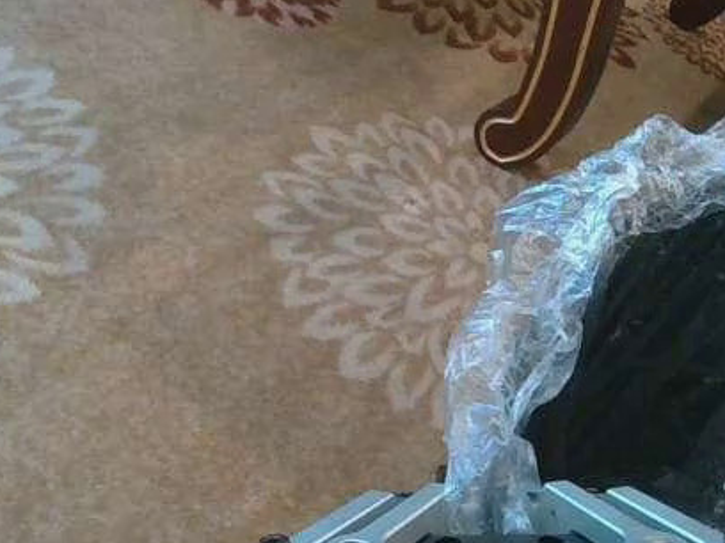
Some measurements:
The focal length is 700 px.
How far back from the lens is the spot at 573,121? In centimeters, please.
76.6 cm

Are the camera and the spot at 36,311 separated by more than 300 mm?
yep

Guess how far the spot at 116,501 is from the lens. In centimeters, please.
47.8 cm

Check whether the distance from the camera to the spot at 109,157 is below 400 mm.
nope

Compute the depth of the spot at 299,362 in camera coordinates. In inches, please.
22.9 in

